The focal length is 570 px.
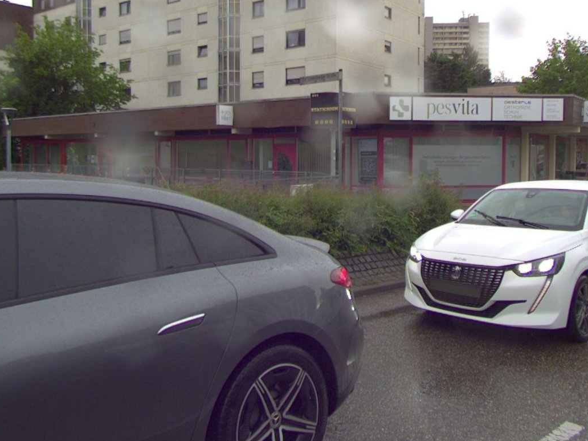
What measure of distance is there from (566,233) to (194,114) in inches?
861

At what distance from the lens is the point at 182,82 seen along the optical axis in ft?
161

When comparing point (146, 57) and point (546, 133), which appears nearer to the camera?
point (546, 133)

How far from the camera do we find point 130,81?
175 ft

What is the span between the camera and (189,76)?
4860cm

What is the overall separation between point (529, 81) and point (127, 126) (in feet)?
111

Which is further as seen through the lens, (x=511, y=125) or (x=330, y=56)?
(x=330, y=56)

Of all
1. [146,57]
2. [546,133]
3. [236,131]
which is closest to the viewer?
[236,131]

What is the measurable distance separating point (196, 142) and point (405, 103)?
37.9 feet

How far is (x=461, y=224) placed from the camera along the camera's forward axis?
6.24 m

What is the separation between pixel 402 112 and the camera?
20132 mm

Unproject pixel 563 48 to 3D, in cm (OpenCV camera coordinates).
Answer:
(2106, -1300, 4433)

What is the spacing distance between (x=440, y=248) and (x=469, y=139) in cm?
1767

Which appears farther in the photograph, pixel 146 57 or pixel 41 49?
pixel 146 57

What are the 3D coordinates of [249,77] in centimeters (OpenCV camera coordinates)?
(-358, -1104, 4461)

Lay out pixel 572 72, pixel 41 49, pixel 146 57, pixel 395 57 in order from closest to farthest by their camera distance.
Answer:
pixel 41 49, pixel 572 72, pixel 395 57, pixel 146 57

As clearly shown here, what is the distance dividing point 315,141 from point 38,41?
24661 mm

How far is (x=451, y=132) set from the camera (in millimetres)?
21832

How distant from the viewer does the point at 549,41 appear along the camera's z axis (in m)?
45.7

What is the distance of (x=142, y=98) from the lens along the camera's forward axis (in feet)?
173

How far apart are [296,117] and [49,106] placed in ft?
76.8

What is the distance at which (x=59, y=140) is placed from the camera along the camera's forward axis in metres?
34.4

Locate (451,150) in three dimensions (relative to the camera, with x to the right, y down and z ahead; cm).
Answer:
(604, -259, 2191)
